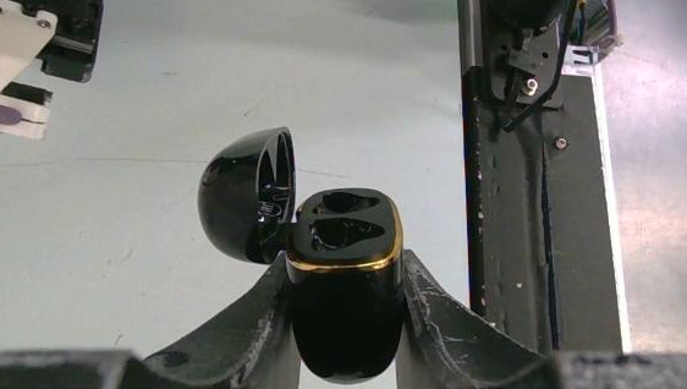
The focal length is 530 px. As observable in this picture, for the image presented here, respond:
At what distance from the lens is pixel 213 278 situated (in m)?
0.36

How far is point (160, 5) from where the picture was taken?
1.308ft

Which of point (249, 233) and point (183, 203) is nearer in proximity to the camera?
point (249, 233)

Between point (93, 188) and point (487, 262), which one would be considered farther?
point (487, 262)

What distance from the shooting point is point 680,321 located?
42.6 centimetres

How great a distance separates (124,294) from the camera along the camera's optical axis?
34.2cm

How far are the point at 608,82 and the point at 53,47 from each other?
17.45 inches

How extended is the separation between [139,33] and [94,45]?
11.8cm

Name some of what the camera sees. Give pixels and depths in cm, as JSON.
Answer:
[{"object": "black rail", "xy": [507, 218], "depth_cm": 41.5}, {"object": "black charging case", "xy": [344, 303], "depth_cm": 9.4}]

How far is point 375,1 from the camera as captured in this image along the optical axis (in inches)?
17.47

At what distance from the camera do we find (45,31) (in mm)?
252

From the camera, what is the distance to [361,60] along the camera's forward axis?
42.6 centimetres

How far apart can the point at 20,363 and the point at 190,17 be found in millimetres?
407

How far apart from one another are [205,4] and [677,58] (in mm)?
446

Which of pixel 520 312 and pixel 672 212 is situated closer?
pixel 520 312

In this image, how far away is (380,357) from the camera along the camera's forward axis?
100 mm

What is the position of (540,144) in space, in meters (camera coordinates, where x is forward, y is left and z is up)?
(0.439, -0.167, 0.042)

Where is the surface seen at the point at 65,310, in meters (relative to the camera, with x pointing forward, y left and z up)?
(0.332, 0.174, -0.072)
